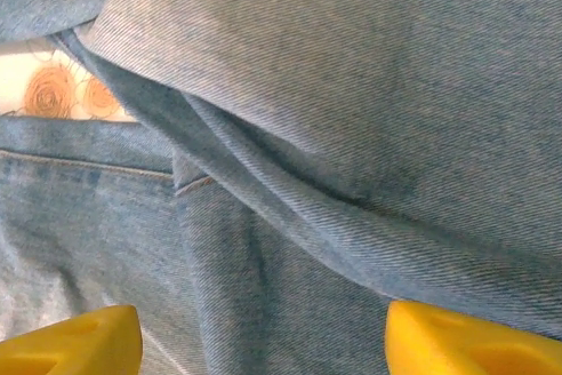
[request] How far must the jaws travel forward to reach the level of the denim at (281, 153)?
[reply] 3.4 inches
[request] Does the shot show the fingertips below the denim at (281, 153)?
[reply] yes
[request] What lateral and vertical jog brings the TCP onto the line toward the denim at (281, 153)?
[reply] 0.3 inches right and 0.0 inches up
